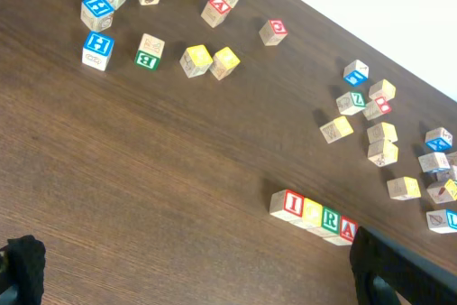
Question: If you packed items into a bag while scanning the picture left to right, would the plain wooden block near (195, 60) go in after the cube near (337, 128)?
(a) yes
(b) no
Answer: (b) no

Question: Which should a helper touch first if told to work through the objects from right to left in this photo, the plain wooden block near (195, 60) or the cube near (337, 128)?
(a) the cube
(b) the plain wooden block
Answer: (a) the cube

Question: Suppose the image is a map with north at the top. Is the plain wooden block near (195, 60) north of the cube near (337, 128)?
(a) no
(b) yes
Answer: (b) yes

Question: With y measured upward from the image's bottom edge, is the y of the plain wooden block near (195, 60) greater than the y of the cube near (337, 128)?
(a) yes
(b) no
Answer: (a) yes

